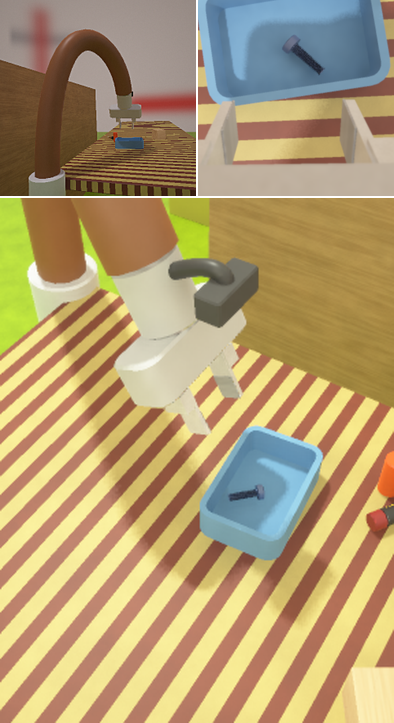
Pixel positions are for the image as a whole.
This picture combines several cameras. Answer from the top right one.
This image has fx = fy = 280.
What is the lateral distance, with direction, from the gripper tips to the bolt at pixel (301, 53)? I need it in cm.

right 1.0cm

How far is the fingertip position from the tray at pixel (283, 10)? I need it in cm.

12.0cm

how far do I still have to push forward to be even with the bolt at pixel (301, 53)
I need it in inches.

3.5in

